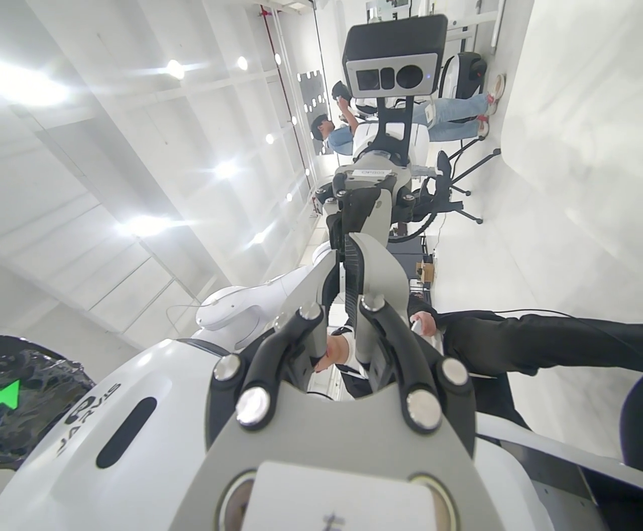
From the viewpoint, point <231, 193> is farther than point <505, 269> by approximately 229 centimeters.
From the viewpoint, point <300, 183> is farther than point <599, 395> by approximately 482 centimeters.
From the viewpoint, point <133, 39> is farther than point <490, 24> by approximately 91 centimeters.
